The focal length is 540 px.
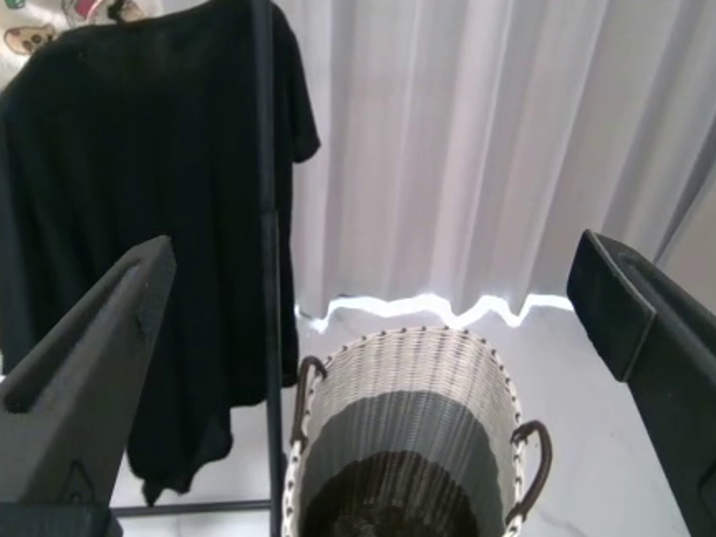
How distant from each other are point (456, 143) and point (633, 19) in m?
0.501

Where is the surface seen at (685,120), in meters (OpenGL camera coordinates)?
(0.889, 0.405, -1.484)

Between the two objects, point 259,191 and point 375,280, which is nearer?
point 259,191

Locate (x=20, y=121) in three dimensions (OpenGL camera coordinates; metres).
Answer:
(-0.287, 0.125, -0.435)

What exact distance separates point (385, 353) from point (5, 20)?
72.0 centimetres

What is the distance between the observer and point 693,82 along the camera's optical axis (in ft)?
4.656

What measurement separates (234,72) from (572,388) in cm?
135.0

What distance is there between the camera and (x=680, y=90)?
4.683 feet

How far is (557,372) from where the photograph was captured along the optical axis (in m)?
1.598

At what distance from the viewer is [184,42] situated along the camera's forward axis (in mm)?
527

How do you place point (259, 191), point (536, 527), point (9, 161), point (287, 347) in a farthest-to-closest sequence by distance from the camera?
point (536, 527) → point (287, 347) → point (259, 191) → point (9, 161)

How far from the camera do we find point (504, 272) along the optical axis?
1.736 meters

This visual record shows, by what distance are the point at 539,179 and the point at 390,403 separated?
85.2 centimetres

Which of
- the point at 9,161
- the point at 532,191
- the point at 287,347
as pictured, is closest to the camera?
the point at 9,161

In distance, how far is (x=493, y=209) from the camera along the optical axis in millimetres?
1581

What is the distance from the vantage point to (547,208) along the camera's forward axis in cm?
160.3

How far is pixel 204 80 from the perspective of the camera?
552mm

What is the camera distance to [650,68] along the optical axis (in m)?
1.382

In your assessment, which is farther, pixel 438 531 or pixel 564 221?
pixel 564 221

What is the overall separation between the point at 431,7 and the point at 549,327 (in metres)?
1.042

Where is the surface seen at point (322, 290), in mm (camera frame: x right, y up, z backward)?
(-113, -67, -1634)

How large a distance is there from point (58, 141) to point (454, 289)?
1.415 m

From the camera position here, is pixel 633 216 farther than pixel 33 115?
Yes
